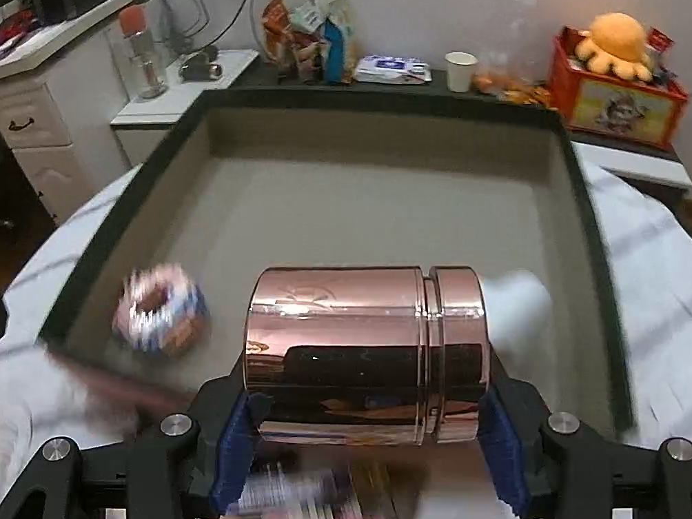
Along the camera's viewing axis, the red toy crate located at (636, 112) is 825 mm out.
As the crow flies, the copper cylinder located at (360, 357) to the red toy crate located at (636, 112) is 1028 mm.
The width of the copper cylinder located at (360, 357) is 51 mm.
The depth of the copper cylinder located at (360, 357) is 84 mm.
